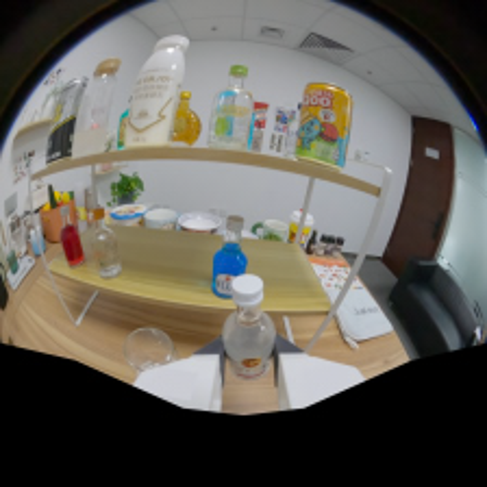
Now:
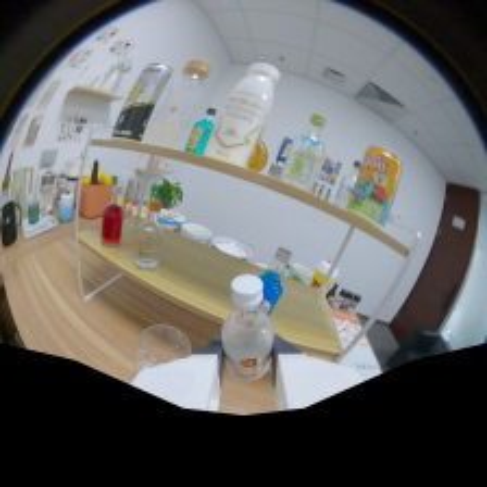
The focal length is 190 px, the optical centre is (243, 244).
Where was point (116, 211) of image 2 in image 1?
[70, 231]
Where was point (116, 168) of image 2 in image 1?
[70, 183]
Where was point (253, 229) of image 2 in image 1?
[221, 195]
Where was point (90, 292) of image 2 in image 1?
[79, 315]
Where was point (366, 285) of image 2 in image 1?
[346, 225]
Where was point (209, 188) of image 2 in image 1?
[167, 167]
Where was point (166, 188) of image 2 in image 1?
[125, 181]
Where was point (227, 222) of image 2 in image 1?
[194, 196]
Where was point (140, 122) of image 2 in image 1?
[67, 139]
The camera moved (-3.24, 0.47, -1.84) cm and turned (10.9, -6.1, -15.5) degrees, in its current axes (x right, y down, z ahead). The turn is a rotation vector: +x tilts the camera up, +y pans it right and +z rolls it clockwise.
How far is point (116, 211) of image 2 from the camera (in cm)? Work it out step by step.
In image 1: (70, 231)
Lens distortion: too large to triangulate
Depth by eye ≈ 24.3 cm
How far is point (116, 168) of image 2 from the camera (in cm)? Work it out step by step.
In image 1: (70, 183)
Lens distortion: too large to triangulate
Depth by eye ≈ 100.9 cm
